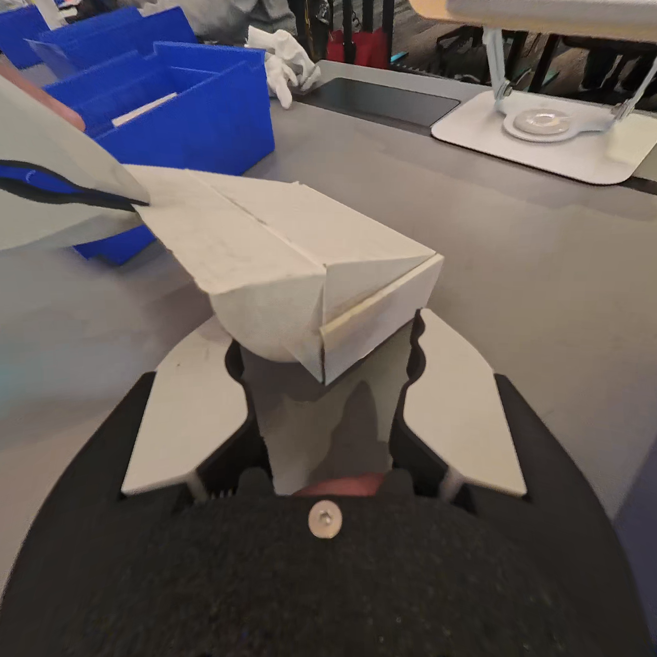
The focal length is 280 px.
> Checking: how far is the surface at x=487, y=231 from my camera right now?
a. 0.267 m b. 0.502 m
a
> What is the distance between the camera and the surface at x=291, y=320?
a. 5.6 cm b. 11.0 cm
b
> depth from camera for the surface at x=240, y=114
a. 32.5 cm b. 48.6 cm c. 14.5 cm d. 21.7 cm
a
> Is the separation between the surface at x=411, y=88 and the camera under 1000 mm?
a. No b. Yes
b
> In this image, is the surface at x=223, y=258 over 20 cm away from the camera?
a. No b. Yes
a
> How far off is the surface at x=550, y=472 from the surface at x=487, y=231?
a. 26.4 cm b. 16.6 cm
a
